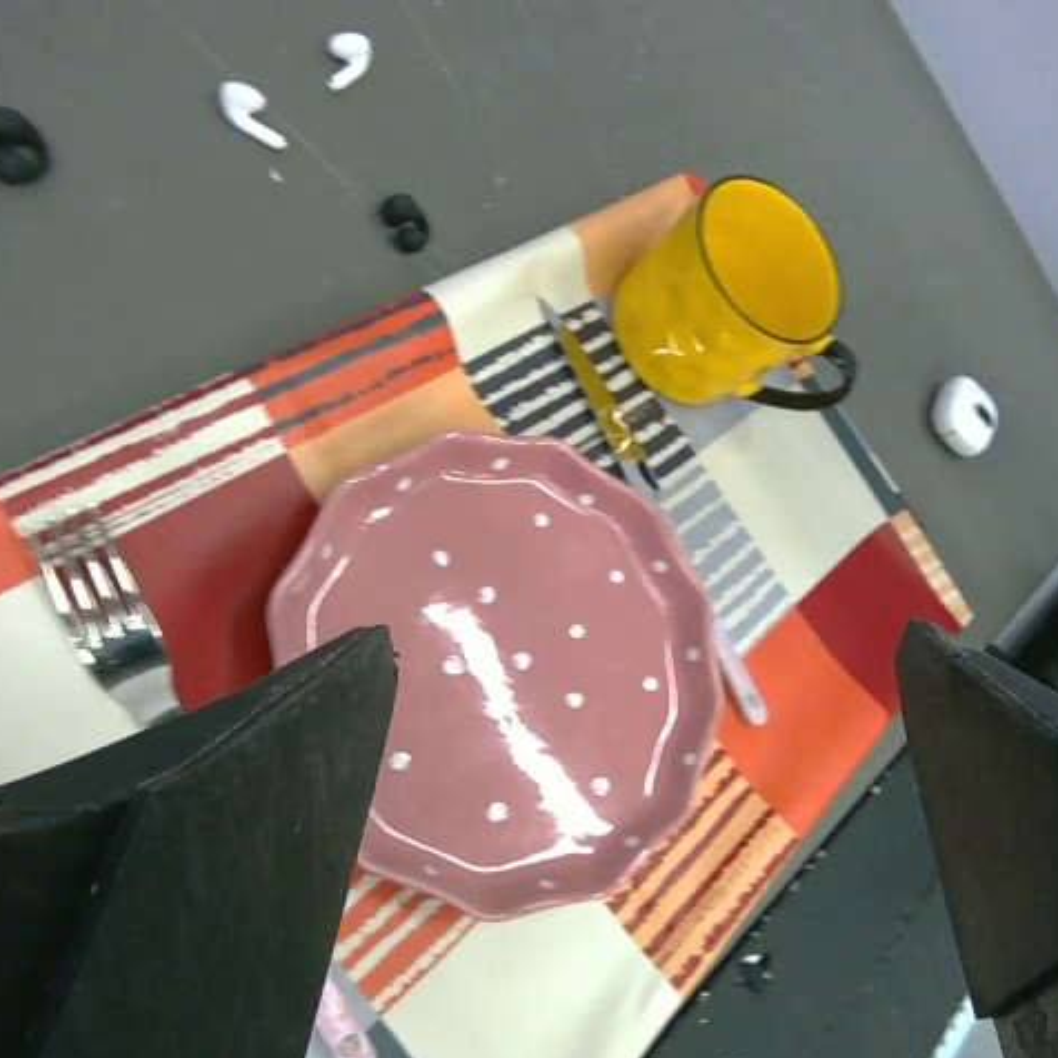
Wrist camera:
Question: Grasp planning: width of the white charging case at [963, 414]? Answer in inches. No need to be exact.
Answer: 2

